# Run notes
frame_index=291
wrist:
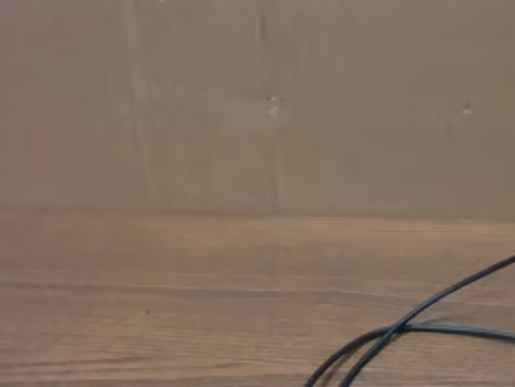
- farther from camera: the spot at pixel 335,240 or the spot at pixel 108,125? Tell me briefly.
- The spot at pixel 108,125 is the more distant one.
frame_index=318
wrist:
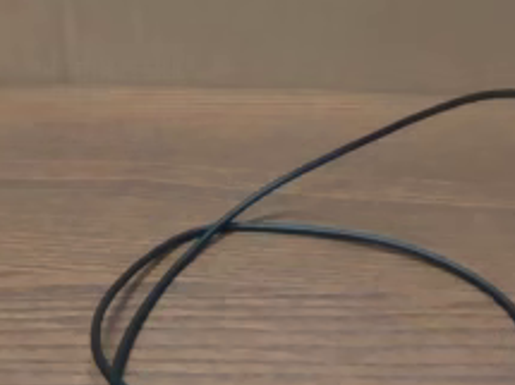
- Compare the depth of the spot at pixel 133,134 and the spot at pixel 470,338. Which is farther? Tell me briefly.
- The spot at pixel 133,134 sits farther back.
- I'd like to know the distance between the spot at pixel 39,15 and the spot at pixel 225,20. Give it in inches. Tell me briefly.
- About 6.1 inches.
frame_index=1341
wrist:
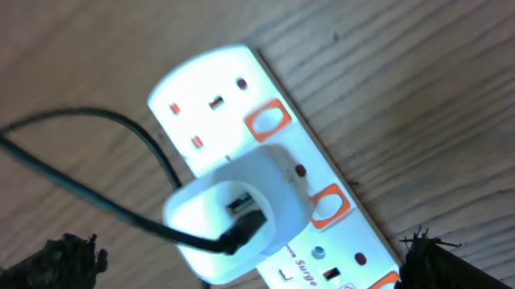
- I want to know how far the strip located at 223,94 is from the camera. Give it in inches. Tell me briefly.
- That's 7.5 inches.
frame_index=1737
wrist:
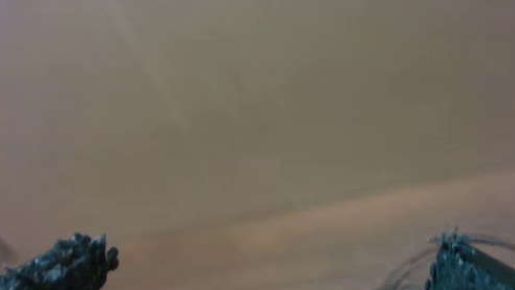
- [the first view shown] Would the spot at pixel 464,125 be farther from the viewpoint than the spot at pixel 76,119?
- No
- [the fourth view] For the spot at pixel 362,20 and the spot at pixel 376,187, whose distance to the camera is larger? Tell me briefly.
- The farther one is the spot at pixel 376,187.
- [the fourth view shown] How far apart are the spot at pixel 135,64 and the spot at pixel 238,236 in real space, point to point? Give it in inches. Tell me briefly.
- approx 14.8 inches
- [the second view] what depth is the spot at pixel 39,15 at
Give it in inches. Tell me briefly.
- Maybe 24.2 inches.
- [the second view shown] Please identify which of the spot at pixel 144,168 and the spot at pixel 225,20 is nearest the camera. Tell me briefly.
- The closer one is the spot at pixel 144,168.
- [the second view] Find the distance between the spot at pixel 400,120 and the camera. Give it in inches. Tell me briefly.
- About 23.2 inches from the camera.
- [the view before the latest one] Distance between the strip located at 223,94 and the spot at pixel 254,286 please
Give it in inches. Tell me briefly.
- About 5.0 inches.
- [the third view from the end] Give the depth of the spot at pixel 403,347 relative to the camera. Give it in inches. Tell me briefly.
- It's roughly 15.1 inches from the lens.
